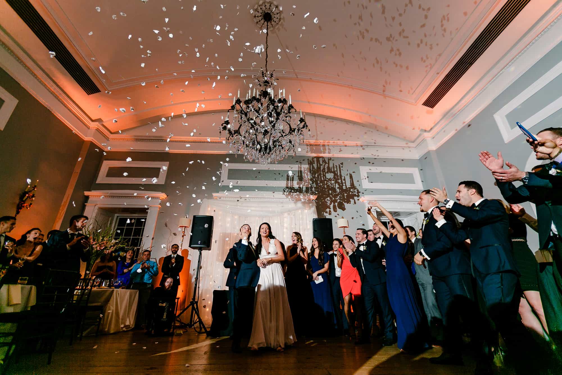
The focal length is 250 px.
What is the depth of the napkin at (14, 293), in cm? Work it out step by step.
Edge pixels: (14, 284), (14, 305)
True size ≈ 18.4 cm
Apparent size = 305 - 284 = 21 px
Distance = focal length * true size / apparent size = 250 * 18.4 / 21 = 219.0 cm
